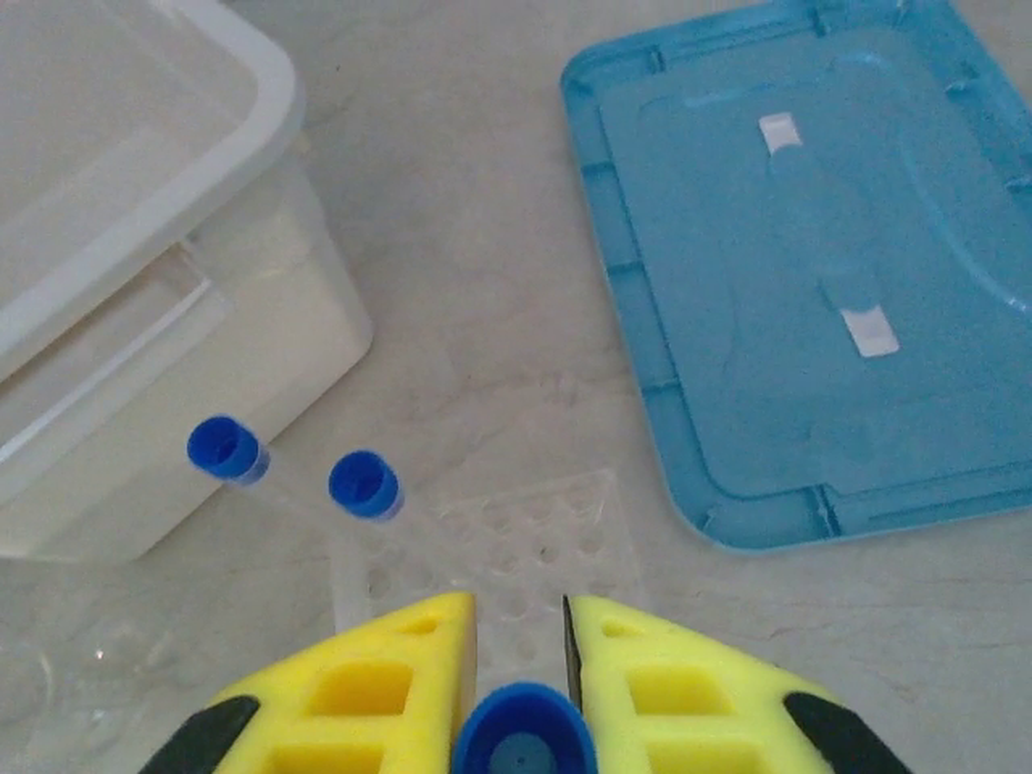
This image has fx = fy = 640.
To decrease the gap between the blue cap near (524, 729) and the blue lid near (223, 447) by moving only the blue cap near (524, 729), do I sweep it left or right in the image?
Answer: left
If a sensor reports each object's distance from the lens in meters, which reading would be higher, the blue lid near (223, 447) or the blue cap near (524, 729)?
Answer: the blue lid
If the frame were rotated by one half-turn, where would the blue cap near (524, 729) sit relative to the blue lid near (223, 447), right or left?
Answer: left
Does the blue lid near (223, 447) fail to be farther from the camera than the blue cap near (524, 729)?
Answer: no
